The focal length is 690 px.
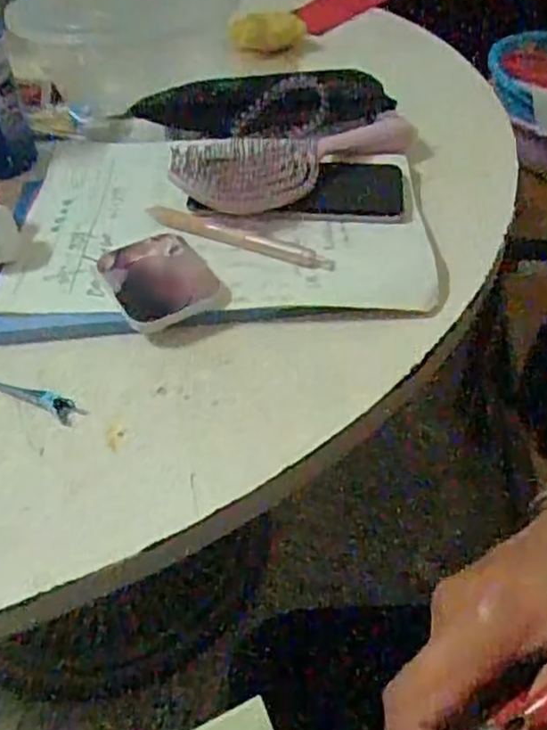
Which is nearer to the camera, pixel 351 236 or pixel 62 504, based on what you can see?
pixel 62 504

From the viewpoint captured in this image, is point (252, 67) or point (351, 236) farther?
point (252, 67)

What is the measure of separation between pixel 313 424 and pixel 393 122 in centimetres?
30.1

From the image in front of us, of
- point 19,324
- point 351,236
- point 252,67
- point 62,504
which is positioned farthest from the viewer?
point 252,67

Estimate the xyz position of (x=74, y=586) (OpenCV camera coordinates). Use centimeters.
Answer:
(-9.1, 10.1, 32.4)

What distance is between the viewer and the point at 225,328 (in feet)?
1.422

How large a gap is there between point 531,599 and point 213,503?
0.155 metres

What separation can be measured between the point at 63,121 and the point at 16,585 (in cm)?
43.3

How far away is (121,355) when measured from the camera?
420 millimetres

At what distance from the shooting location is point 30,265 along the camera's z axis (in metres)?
0.476

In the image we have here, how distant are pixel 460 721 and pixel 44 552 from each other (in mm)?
200

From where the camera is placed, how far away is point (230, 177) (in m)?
0.491

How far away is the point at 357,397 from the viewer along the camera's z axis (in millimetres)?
398

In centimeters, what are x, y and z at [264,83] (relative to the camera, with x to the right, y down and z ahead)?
(-0.8, -23.3, 56.3)

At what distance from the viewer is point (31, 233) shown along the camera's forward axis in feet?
1.625

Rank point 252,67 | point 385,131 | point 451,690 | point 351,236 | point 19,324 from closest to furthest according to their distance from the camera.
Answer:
point 451,690
point 19,324
point 351,236
point 385,131
point 252,67

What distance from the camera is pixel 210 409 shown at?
397mm

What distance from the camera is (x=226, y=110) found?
22.95 inches

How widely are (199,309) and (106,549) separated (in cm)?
15.7

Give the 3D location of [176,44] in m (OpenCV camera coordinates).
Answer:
(-0.125, -0.414, 0.877)

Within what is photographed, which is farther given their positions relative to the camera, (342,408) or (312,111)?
(312,111)

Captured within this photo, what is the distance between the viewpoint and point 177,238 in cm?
47.1

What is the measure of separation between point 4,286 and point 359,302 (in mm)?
235
